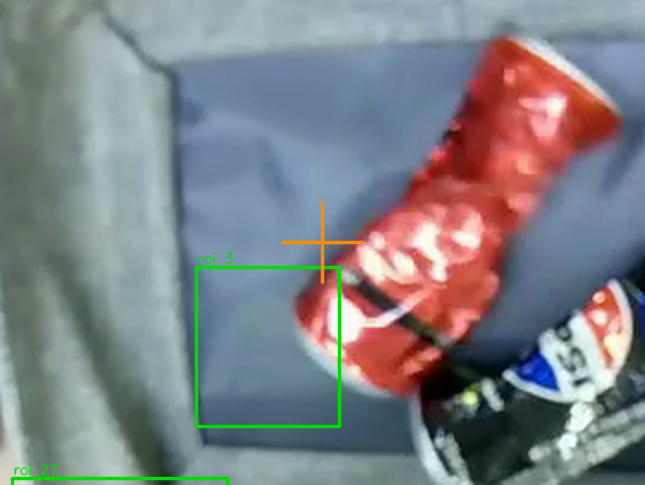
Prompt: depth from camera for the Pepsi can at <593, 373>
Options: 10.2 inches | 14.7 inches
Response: 10.2 inches

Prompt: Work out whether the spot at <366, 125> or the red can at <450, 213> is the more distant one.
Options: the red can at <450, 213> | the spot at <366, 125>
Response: the spot at <366, 125>

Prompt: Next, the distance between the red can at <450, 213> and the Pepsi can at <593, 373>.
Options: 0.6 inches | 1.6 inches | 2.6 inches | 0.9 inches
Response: 2.6 inches

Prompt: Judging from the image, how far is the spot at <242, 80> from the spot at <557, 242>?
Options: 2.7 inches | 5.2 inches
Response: 5.2 inches

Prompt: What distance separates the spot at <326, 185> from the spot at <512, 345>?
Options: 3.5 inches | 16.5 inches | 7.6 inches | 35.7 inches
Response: 3.5 inches

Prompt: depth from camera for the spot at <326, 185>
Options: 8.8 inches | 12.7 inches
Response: 12.7 inches

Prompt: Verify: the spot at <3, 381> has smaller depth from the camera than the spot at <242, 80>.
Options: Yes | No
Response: Yes

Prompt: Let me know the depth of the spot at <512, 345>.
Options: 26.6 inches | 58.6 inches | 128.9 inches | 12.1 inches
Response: 12.1 inches

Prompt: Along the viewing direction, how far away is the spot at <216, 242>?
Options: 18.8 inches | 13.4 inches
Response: 13.4 inches

